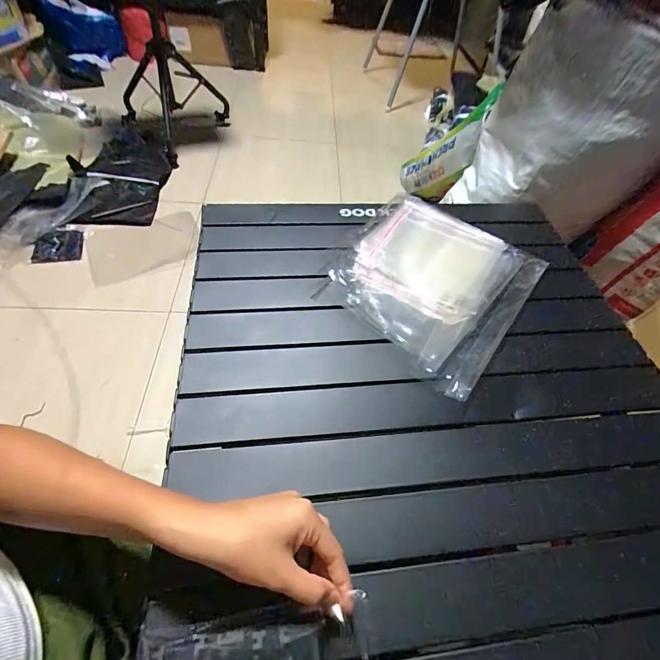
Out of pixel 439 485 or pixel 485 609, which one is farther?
pixel 439 485

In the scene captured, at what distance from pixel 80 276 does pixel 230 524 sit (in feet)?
3.512

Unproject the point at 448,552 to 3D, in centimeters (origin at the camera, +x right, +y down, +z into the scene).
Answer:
(10.6, 19.8, 32.2)

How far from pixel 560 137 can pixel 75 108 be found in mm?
1704

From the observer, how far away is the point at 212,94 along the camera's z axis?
5.187 feet

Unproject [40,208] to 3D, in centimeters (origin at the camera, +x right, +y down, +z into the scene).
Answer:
(-94.9, -39.9, 118.4)

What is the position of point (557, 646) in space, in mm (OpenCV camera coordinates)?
(182, 253, 289)

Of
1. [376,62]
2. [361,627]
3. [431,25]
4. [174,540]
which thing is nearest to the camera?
[174,540]

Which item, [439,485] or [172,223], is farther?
[172,223]

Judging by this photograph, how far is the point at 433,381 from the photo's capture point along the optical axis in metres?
0.424

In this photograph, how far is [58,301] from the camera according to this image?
1.009 m

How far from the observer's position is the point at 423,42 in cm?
191.9

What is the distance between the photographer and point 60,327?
3.272ft

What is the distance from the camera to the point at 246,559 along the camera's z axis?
24.6 centimetres

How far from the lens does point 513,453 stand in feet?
1.261

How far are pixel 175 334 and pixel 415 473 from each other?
82.7cm

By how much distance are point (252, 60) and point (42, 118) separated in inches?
49.99

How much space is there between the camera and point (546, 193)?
2.310 ft

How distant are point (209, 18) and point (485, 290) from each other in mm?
1835

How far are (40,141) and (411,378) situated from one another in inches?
64.33

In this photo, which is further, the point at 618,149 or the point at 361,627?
the point at 618,149

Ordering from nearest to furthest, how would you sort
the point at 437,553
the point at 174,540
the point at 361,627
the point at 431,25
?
the point at 174,540, the point at 361,627, the point at 437,553, the point at 431,25

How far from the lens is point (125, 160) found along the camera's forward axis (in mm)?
1317
